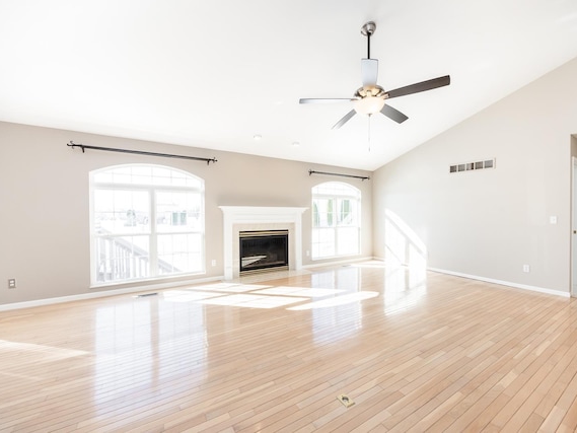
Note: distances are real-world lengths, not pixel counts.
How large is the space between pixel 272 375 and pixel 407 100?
14.5 ft

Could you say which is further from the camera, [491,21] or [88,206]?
[88,206]

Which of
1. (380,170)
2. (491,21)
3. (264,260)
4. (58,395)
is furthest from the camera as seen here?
(380,170)

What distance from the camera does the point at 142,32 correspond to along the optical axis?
2.65 m

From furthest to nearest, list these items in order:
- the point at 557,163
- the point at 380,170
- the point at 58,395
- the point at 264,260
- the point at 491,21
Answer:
1. the point at 380,170
2. the point at 264,260
3. the point at 557,163
4. the point at 491,21
5. the point at 58,395

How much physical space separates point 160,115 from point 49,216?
226 centimetres

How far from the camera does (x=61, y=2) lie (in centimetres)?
231

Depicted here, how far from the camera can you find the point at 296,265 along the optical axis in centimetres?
617

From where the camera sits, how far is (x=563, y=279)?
381cm

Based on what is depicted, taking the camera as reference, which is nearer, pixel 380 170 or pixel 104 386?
pixel 104 386

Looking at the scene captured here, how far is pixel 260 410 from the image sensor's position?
1.79m

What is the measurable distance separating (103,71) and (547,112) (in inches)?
253

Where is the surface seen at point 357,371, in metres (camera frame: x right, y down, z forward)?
(0.60, 1.32, 2.16)

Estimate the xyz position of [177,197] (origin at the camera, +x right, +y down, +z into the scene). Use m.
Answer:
(-2.11, -0.37, 5.10)

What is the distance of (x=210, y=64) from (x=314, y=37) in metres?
1.27

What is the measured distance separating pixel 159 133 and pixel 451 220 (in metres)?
5.96

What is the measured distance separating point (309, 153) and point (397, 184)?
254 cm

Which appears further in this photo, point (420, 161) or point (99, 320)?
point (420, 161)

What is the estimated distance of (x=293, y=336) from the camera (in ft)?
9.36

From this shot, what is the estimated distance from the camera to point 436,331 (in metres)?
2.83

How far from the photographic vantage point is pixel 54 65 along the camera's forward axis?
296 centimetres

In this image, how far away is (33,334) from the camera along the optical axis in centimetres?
310

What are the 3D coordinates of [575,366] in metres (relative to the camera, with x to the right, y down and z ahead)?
(2.52, 1.32, 2.11)
